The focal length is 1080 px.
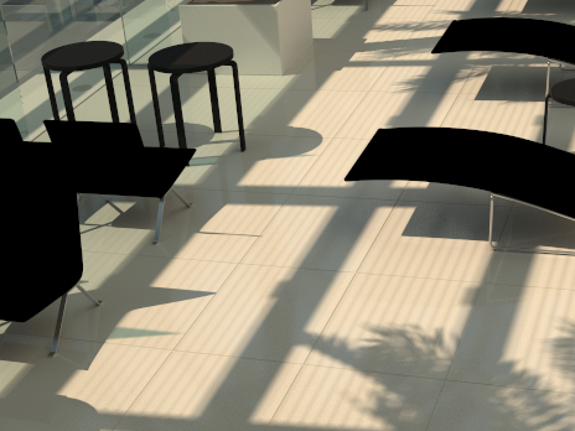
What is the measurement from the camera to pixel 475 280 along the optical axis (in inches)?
273

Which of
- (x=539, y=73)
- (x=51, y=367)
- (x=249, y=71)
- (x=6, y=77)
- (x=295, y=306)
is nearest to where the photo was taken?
(x=51, y=367)

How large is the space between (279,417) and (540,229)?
268 cm

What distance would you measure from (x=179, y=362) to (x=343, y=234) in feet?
6.07

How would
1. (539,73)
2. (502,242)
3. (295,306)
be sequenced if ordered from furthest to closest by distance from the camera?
(539,73)
(502,242)
(295,306)

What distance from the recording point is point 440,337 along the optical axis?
20.8 feet

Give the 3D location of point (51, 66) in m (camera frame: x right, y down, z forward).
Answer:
(-1.90, -1.16, 9.14)

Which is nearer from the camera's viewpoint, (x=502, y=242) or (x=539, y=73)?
(x=502, y=242)

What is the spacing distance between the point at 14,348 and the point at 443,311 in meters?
2.63

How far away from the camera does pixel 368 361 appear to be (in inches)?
243

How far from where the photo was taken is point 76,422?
5.82m

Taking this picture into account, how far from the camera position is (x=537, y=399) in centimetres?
569

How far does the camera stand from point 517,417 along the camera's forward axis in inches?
218

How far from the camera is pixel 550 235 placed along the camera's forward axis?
7406 millimetres

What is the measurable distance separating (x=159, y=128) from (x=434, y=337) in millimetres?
3886

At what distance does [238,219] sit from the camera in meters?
8.05

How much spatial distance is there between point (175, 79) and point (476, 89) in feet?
9.41

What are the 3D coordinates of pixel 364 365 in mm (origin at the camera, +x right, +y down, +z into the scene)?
(442, 842, 6118)

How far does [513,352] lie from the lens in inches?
241

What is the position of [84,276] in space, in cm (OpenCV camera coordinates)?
(-138, 41, 742)

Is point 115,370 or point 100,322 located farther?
point 100,322

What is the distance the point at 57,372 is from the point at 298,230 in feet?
7.23

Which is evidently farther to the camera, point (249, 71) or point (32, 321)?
point (249, 71)
